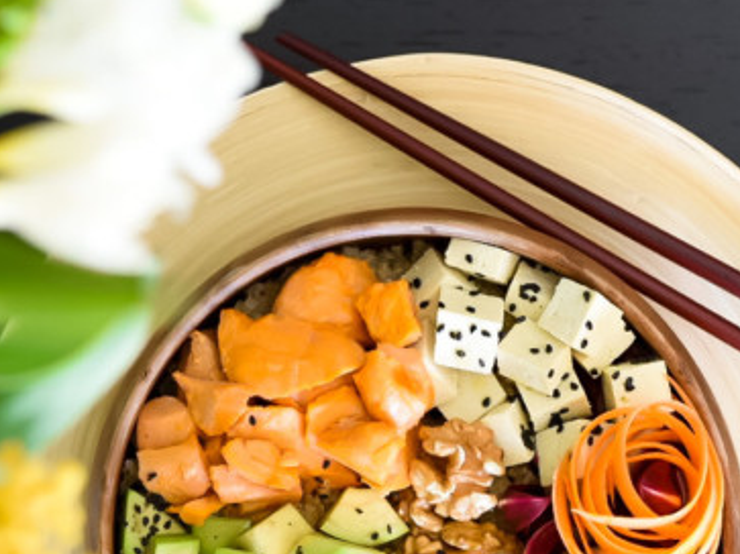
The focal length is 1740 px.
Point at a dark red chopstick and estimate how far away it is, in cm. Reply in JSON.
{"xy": [651, 235], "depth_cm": 51.2}
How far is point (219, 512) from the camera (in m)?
0.514
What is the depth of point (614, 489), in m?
0.497
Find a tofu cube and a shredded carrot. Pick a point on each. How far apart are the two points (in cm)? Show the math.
Tofu cube: at (588, 324), depth ≈ 50.1 cm
Shredded carrot: at (626, 516), depth ≈ 49.7 cm
Gap in the image plane ≈ 5.6 cm
Depth gap = 50.1 - 49.7 = 0.4 cm
Straight-line distance = sqrt(gap in the image plane^2 + depth gap^2) = sqrt(5.6^2 + 0.4^2) = 5.6 cm
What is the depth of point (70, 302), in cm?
29.7
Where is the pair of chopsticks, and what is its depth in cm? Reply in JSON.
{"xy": [641, 237], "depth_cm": 51.3}
